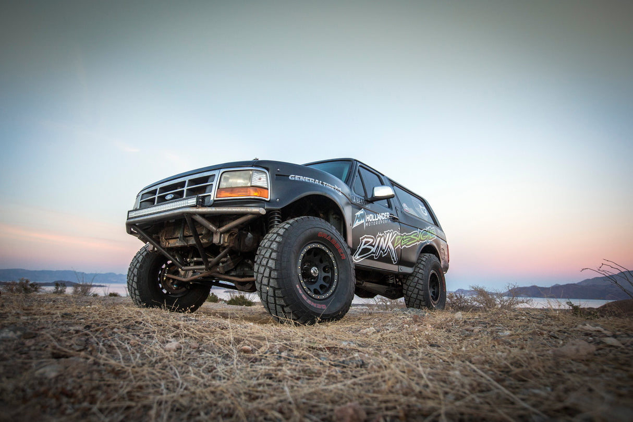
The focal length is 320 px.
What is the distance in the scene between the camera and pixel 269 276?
8.58ft

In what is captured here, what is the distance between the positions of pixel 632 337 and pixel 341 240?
7.13ft

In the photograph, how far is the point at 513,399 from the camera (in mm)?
1109

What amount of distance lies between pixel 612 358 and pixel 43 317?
10.5ft

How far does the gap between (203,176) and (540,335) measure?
9.90 feet

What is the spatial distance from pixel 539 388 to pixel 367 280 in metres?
3.81

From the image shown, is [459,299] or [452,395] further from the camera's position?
[459,299]

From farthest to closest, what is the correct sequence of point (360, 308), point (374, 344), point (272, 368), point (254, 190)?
point (360, 308)
point (254, 190)
point (374, 344)
point (272, 368)

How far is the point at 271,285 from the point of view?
2604 mm

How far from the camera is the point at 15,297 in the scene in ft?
15.4

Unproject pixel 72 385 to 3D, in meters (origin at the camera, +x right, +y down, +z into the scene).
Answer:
(-0.93, 0.66, 1.22)

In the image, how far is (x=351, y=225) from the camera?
388 centimetres

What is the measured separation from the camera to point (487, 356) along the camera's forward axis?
172cm

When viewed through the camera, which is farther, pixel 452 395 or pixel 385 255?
pixel 385 255

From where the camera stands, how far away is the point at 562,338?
2.14 meters

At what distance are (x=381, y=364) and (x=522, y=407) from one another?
659mm

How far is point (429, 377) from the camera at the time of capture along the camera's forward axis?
4.58 feet

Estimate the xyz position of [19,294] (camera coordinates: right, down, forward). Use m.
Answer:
(-5.90, 1.66, 6.39)

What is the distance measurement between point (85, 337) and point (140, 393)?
0.79 m

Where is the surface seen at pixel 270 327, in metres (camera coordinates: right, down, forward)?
(-0.36, 0.90, 2.48)

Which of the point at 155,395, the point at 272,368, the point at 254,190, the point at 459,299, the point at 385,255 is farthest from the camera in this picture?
the point at 459,299

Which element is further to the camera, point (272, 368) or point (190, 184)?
point (190, 184)

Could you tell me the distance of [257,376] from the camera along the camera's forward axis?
1.49 meters
